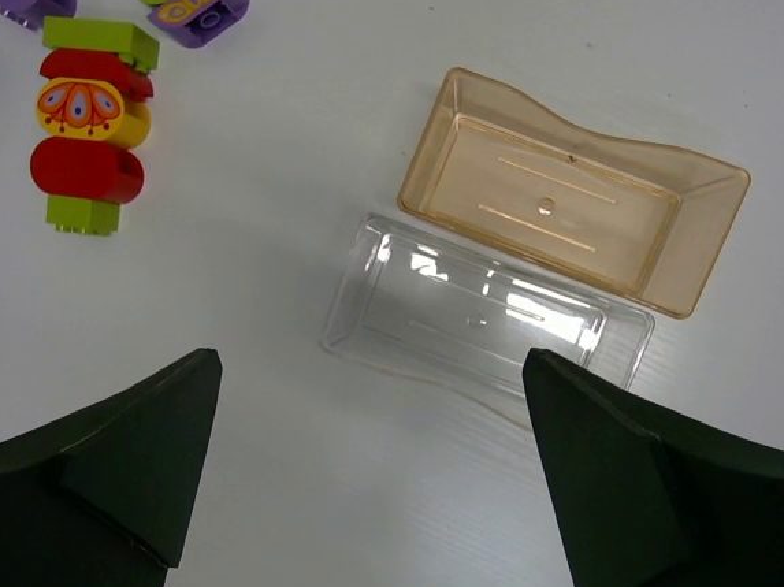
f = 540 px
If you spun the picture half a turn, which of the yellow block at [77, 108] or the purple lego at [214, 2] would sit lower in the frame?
the purple lego
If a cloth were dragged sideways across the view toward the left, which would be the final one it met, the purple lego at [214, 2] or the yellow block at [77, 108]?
the yellow block
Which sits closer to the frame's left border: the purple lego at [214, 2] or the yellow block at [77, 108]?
the yellow block
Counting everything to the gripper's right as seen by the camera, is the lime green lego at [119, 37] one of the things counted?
no
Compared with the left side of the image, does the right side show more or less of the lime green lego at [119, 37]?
less
